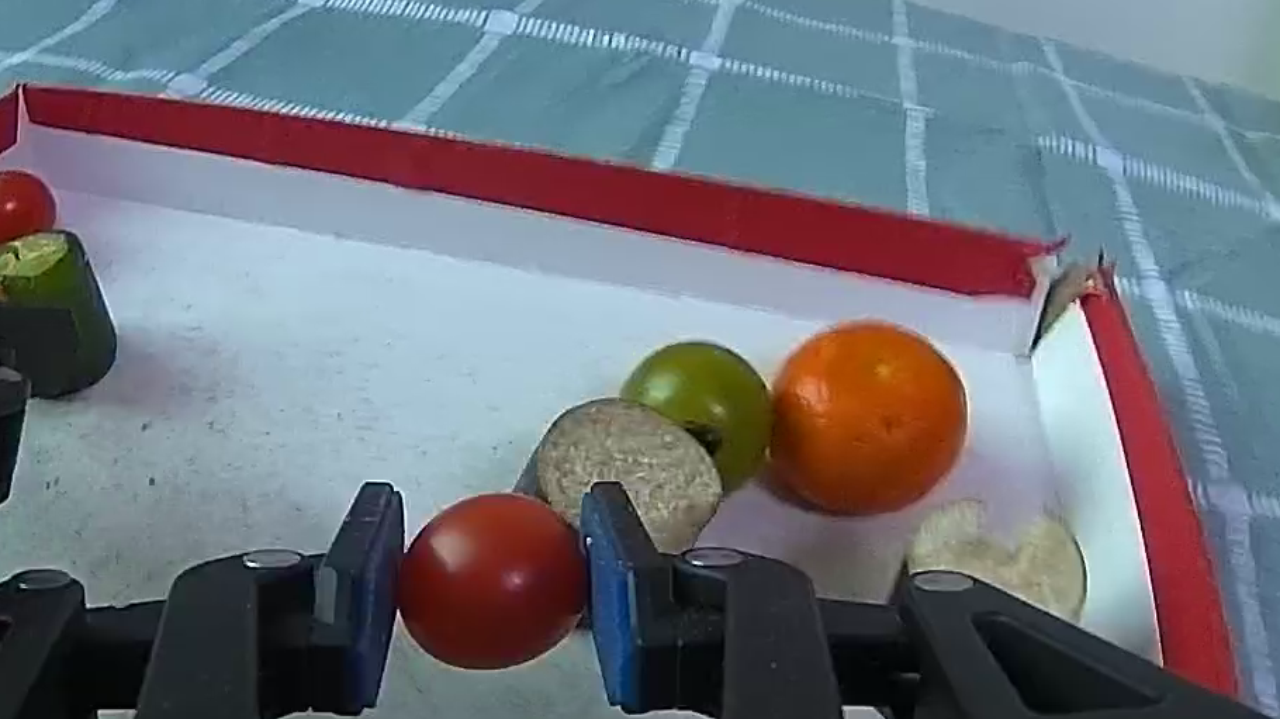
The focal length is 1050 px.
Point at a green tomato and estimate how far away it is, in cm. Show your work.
Position in the image: (708, 390)
Endpoints: (654, 353), (765, 450)
Size in the image = sqrt((765 - 654)^2 + (450 - 353)^2) = 147 px
Real size: about 3.1 cm
Depth = focal length * real size / size in the image = 1050 * 3.1 / 147 = 22.1 cm
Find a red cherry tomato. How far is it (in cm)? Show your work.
Position in the image: (497, 567)
Endpoints: (491, 494), (491, 667)
Size in the image = 667 - 494 = 173 px
Real size: about 2.2 cm
Depth = focal length * real size / size in the image = 1050 * 2.2 / 173 = 13.4 cm
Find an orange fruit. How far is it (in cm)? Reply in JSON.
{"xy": [871, 415], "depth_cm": 20.8}
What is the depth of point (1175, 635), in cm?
16.2
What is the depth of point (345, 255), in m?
0.298
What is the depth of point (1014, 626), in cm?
7.9
